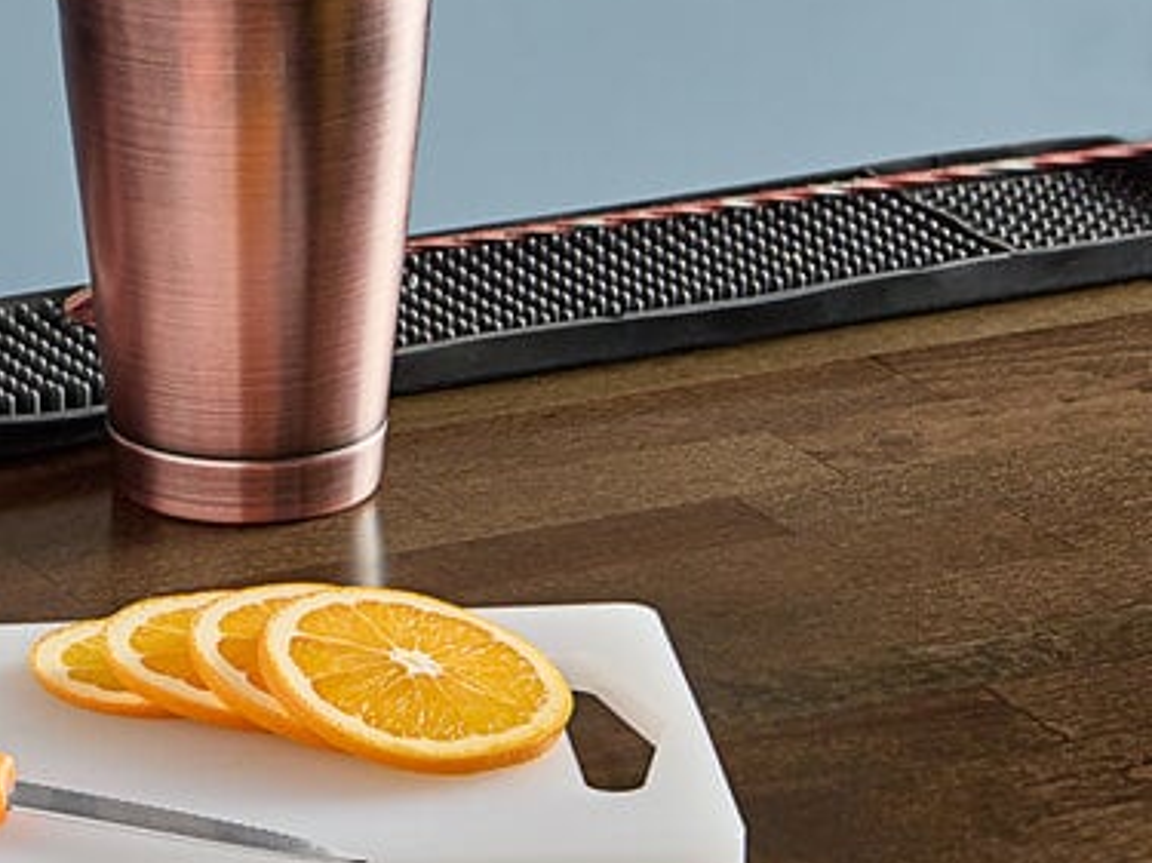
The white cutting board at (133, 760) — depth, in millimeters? ~1165mm.
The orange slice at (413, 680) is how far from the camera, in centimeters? ~117cm.
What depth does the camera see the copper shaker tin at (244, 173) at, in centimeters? ~126cm.
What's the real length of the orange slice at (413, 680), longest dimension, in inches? ~3in.
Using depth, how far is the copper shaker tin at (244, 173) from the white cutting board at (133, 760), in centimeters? ~16cm.
